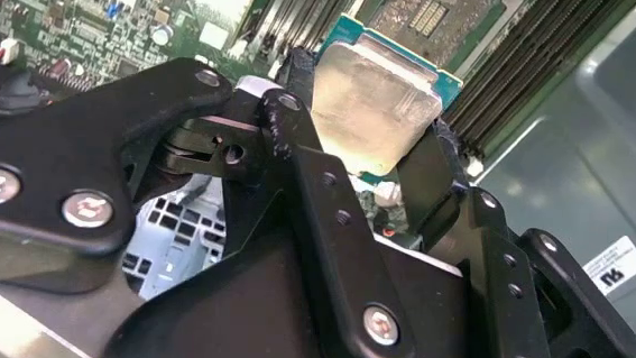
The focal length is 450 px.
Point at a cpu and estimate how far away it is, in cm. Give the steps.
Location: (371, 108)
Opposite edges: (314, 73), (421, 135)
Apparent size = √((421 − 314)² + (135 − 73)²) = 124 px
Physical size ≈ 4.1 cm
Depth = focal length × physical size / apparent size = 450 × 4.1 / 124 = 14.9 cm
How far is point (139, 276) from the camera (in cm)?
26.8
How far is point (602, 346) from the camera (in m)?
0.089
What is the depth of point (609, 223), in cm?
19.5
